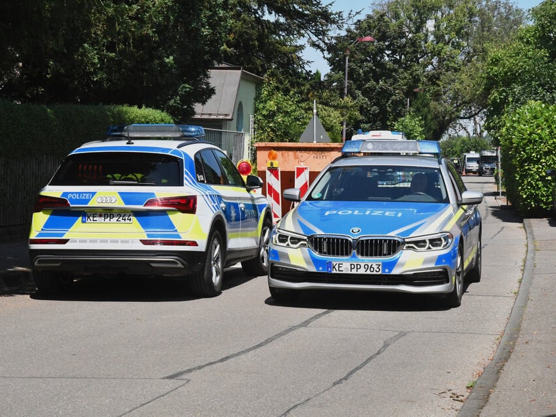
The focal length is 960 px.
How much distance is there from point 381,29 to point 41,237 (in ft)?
233

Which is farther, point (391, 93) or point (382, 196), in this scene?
point (391, 93)

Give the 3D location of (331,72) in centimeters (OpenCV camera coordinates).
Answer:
(419, -1055, 7458)

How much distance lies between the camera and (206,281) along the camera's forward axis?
10833 mm

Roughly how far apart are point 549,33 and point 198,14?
1402 centimetres

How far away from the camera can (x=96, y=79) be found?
78.3 ft

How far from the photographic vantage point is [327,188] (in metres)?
11.5

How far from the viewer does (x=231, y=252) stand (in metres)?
11.8

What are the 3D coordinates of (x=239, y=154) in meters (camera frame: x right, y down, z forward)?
(-1.53, -2.14, 38.37)

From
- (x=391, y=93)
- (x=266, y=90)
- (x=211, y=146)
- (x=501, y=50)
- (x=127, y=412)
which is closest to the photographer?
(x=127, y=412)

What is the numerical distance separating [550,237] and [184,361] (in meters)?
13.1

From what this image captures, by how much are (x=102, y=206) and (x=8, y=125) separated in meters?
7.31

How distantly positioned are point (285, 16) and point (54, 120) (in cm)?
3433

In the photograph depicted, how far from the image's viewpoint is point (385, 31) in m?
79.2

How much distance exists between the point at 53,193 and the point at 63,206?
0.70 feet

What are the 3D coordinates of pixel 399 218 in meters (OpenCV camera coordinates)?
(1.29, 0.10, 10.15)

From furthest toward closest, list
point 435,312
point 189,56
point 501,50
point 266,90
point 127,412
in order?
point 266,90, point 501,50, point 189,56, point 435,312, point 127,412

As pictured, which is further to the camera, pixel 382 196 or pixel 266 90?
pixel 266 90

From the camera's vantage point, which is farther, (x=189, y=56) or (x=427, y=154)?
(x=189, y=56)

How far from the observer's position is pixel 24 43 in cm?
1336

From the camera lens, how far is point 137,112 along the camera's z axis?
75.9 feet

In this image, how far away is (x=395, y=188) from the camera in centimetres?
1131

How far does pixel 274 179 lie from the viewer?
18.4m
